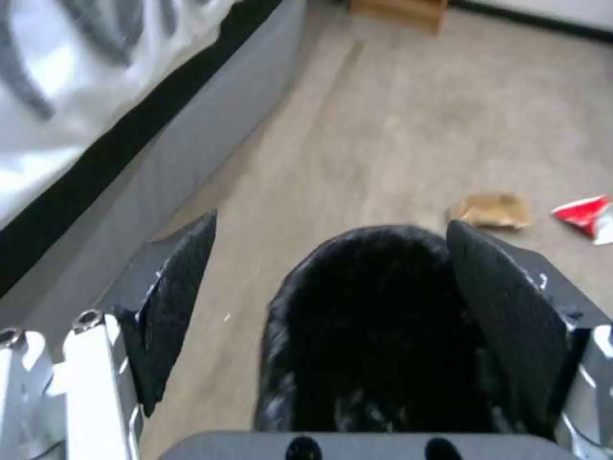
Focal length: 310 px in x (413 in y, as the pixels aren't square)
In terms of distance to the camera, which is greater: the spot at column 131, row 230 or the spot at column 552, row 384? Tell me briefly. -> It would be the spot at column 131, row 230.
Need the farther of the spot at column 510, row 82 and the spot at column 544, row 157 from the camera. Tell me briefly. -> The spot at column 510, row 82 is the farther one.
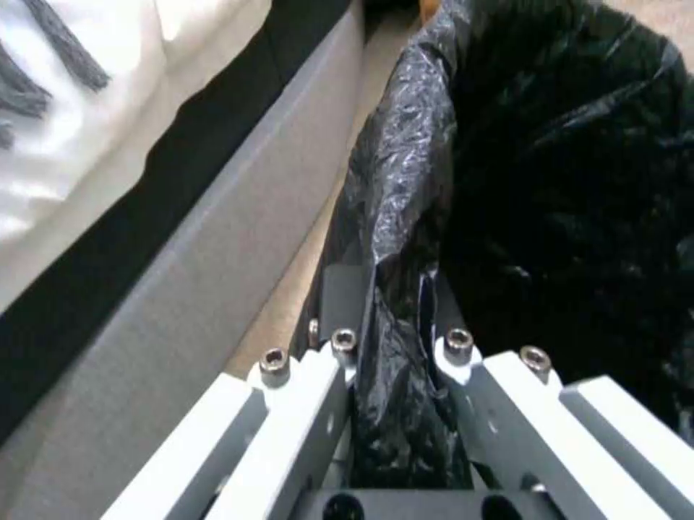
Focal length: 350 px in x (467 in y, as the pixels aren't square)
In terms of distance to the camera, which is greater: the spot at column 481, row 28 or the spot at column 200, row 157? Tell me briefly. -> It would be the spot at column 200, row 157.
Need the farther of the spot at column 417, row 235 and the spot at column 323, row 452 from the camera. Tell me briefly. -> The spot at column 417, row 235 is the farther one.
